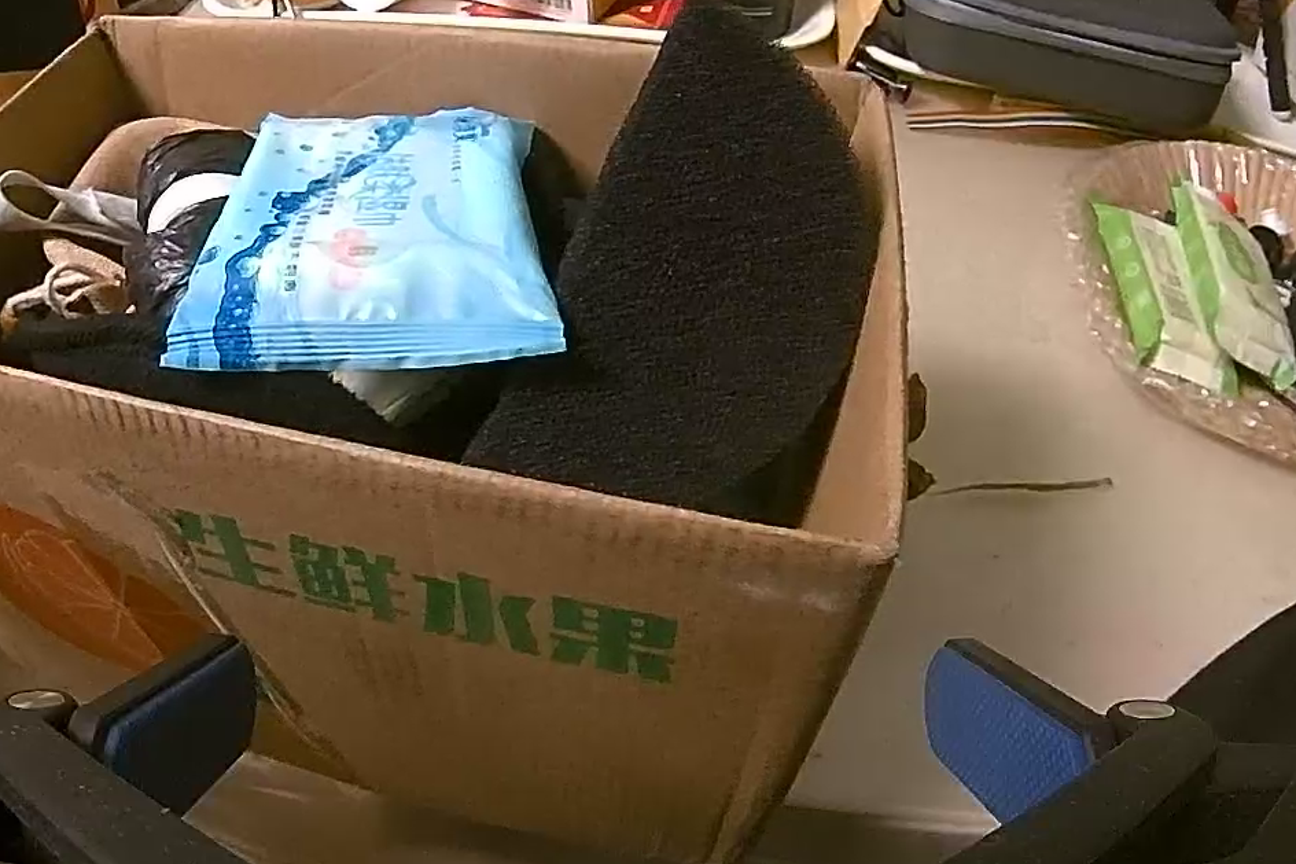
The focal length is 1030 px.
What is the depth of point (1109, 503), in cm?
37.4
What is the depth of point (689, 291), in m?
0.217
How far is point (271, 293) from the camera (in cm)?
20.3
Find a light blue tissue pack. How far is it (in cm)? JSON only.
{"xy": [376, 241], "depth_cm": 21.4}
